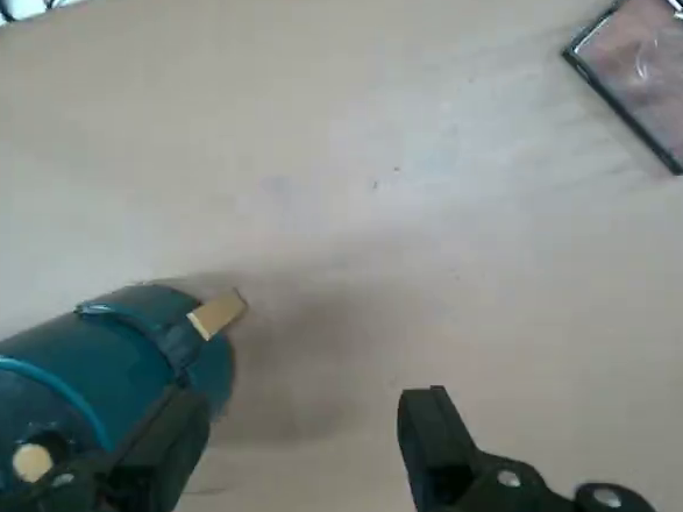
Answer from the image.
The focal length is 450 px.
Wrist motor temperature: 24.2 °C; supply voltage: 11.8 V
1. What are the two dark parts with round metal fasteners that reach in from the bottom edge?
They are the fingers of the gripper.
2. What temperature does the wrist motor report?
24.2 °C
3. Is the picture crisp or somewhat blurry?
Somewhat blurry
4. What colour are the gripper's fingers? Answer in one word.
Black
5. How far from the camera would you say the spot at (72,365) is? Report lengths in centimetres. Digits only.
38.0
6. I want to know how far the spot at (215,315) is from the camera. Report lengths in centimetres. Digits only.
55.2
7. Find the depth of the spot at (257,349). Report lengths in centimetres. Digits only.
61.3
8. What is the depth value of the spot at (285,466)? Report lengths in centimetres. Digits only.
63.1
